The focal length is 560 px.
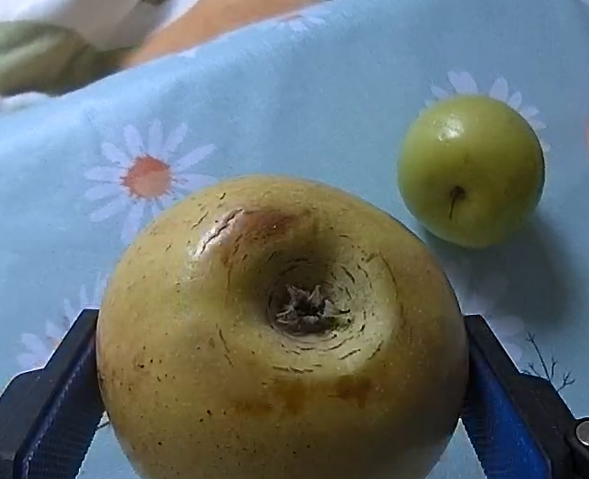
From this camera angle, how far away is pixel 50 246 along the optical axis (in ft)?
0.65

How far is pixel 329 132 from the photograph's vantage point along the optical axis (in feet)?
0.75

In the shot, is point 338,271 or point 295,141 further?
point 295,141

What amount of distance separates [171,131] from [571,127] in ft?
0.60

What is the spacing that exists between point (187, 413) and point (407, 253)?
4.4 centimetres

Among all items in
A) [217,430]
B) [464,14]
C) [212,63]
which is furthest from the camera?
[464,14]

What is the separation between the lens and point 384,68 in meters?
0.24

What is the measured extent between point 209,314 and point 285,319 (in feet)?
0.04

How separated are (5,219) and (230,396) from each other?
0.17 m

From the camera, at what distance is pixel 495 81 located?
0.810 ft

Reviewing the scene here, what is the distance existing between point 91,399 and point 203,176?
132 millimetres

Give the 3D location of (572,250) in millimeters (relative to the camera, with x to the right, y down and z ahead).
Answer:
(115, 7, 213)

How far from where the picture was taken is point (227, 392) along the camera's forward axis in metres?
0.07

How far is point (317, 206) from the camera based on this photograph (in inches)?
3.56

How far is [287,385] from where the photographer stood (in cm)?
7.5

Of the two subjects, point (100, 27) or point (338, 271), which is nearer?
point (338, 271)

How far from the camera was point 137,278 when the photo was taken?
0.09 m

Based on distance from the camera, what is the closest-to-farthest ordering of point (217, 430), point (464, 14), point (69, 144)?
1. point (217, 430)
2. point (69, 144)
3. point (464, 14)

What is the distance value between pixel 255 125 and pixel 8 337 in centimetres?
12.9

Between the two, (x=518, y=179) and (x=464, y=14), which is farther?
(x=464, y=14)

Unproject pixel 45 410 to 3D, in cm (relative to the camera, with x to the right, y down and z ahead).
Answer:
(-3.8, 2.8, 7.9)

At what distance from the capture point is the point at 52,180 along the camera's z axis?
210 mm

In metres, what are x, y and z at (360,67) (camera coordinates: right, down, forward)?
(0.030, -0.077, 0.244)
